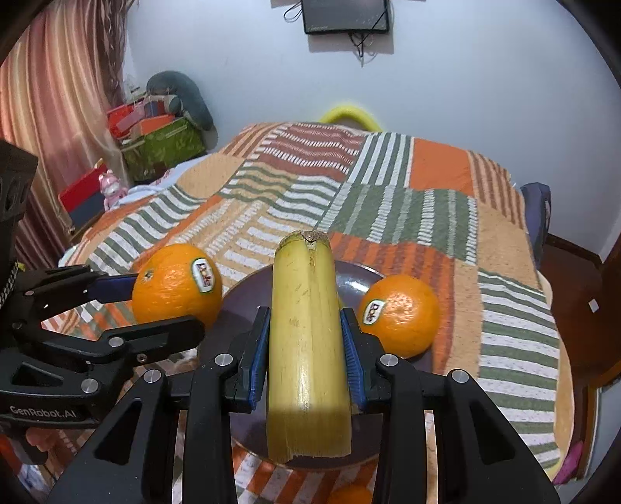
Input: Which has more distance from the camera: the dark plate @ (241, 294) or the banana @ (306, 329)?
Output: The dark plate
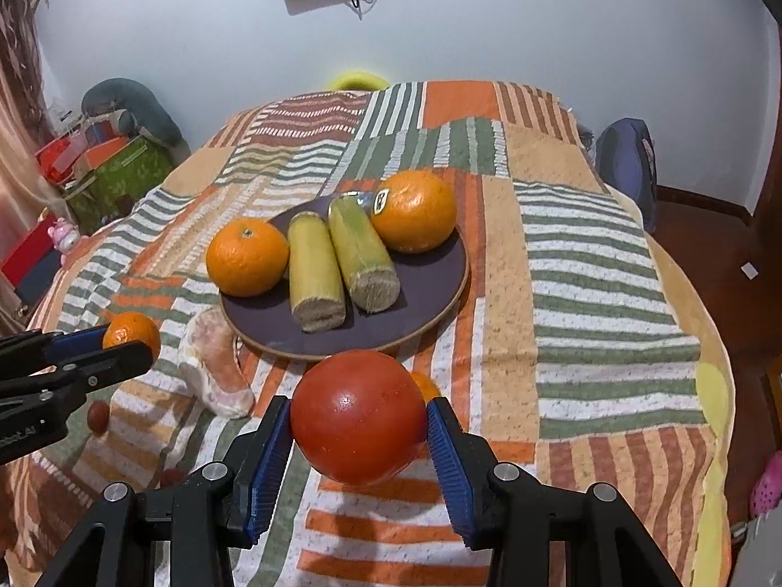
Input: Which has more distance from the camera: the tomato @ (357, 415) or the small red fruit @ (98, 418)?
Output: The small red fruit
